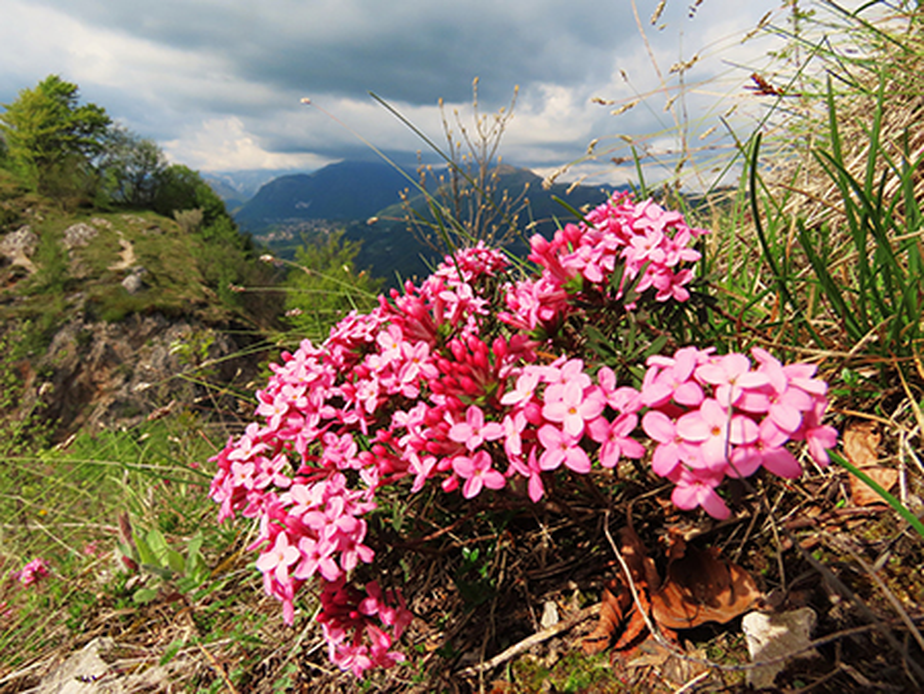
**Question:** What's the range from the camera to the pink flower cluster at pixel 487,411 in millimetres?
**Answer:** approximately 183 mm

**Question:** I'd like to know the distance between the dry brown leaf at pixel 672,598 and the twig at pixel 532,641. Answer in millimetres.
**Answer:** approximately 53 mm

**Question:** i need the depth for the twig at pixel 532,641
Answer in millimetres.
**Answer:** approximately 190 mm

